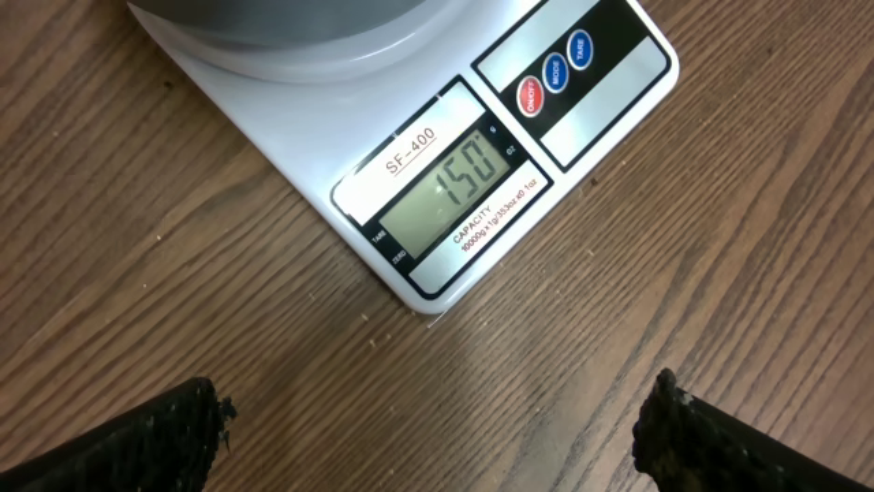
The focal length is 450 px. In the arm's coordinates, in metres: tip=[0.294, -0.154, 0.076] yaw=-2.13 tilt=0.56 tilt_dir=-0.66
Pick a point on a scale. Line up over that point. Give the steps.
Scale: at (434, 122)
Where the gripper would land: (423, 351)
Gap right in the image: about 0.002 m
Gap up in the image: about 0.086 m
Image right, in the arm's axes = (cos(yaw), sin(yaw)) = (cos(-2.13), sin(-2.13)) = (-0.531, -0.848)
Image up, in the arm's axes = (-sin(yaw), cos(yaw)) = (0.848, -0.531)
Move = gap right * image right + gap up * image up = 0.002 * (-0.531, -0.848) + 0.086 * (0.848, -0.531) = (0.072, -0.047) m
Goal = tip + move = (0.294, -0.154) + (0.072, -0.047) = (0.366, -0.201) m
Distance to move = sqrt(0.072^2 + (-0.047)^2) = 0.086 m
Lined up already (within 0.02 m)? 0.086 >= 0.02, so no
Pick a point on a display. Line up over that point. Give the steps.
Display: at (466, 175)
Where the gripper would land: (423, 351)
Gap right in the image: about 0.015 m
Gap up in the image: about 0.067 m
Image right, in the arm's axes = (cos(yaw), sin(yaw)) = (cos(-2.13), sin(-2.13)) = (-0.531, -0.848)
Image up, in the arm's axes = (-sin(yaw), cos(yaw)) = (0.848, -0.531)
Move = gap right * image right + gap up * image up = 0.015 * (-0.531, -0.848) + 0.067 * (0.848, -0.531) = (0.049, -0.048) m
Goal = tip + move = (0.294, -0.154) + (0.049, -0.048) = (0.343, -0.202) m
Distance to move = sqrt(0.049^2 + (-0.048)^2) = 0.069 m
Lined up already (within 0.02 m)? 0.069 >= 0.02, so no
